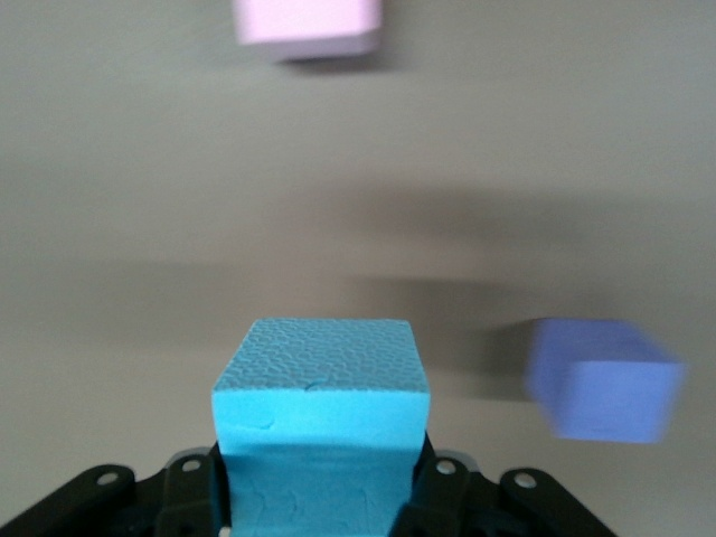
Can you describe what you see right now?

My black gripper is holding a light blue block above a plain greyish surface, with a darker blue block to the right and a pink block partly in view at the top.

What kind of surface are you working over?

A plain, smooth greyish-beige surface

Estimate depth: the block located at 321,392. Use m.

0.113m

